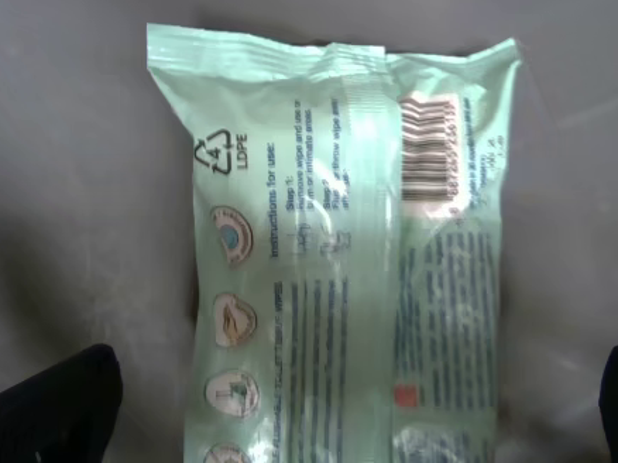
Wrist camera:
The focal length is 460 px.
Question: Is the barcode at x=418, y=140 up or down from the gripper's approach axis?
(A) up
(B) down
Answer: (A)

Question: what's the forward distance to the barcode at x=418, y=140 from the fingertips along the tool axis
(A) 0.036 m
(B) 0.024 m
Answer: (A)

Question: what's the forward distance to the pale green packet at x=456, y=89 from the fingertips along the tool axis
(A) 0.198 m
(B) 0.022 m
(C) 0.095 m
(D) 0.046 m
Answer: (D)

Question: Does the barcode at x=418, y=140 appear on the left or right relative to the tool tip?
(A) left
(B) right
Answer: (B)

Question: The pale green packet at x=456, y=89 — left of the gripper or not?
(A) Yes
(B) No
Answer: (B)

